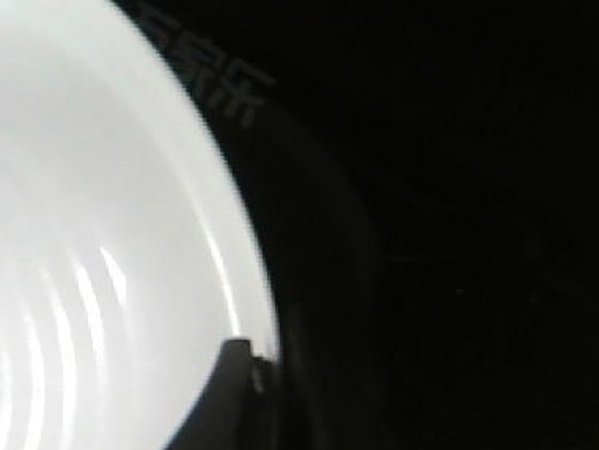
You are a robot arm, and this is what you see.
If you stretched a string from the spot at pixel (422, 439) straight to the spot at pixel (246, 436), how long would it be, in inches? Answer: 4.3 inches.
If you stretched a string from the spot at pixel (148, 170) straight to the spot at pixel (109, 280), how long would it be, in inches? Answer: 0.8 inches.
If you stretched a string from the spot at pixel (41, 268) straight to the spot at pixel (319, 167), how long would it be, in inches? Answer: 3.0 inches.
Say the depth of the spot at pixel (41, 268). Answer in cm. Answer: 13.7 centimeters.
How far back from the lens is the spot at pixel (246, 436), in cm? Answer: 8.5 centimeters.
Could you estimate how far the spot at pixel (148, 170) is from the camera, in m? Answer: 0.130 meters.
